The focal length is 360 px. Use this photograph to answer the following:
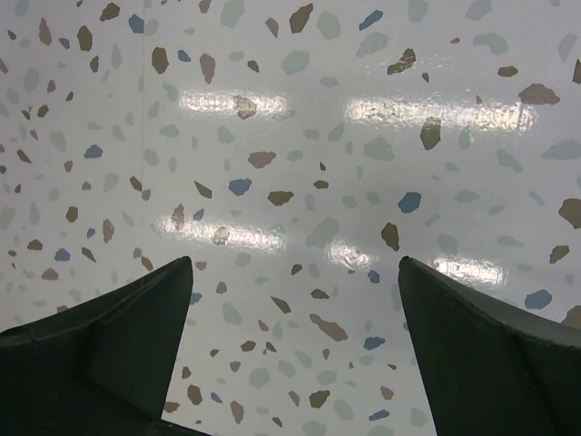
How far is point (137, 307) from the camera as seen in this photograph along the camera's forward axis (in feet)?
0.32

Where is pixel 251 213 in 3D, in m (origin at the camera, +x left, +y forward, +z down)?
(0.035, 0.266, -0.008)

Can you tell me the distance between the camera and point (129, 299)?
0.10m

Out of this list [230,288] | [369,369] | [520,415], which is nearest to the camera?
[520,415]

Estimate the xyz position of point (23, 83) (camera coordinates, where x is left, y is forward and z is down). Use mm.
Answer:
(236, 303, -121)

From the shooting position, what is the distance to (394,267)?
244 millimetres

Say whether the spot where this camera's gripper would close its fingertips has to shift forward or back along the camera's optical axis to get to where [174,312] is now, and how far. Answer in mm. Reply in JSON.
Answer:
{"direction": "back", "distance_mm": 22}

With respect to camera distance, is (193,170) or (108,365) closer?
(108,365)

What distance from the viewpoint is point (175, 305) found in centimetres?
12.8

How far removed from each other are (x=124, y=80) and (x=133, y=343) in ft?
0.81

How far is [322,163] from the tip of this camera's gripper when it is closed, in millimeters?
114

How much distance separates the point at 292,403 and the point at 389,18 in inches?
11.18

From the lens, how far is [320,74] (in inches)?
9.31

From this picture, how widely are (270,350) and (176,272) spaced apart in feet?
0.56

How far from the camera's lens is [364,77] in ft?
0.75

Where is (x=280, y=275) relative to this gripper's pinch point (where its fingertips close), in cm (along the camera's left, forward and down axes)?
(1.2, 11.8, 2.1)

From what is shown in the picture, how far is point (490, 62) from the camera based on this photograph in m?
0.21

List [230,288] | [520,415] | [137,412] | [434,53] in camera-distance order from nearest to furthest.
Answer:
[520,415], [137,412], [434,53], [230,288]

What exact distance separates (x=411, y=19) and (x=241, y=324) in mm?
244

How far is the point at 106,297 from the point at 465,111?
0.21 metres

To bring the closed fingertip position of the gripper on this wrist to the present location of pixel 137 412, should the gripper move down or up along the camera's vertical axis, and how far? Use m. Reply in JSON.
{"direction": "down", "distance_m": 0.035}

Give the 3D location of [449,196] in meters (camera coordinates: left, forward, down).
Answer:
(-0.097, 0.227, -0.017)

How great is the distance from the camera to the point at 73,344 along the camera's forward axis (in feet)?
0.23

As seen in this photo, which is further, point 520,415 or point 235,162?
point 235,162

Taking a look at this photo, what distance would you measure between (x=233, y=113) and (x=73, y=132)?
14.9cm

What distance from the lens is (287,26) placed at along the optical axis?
23.7 centimetres
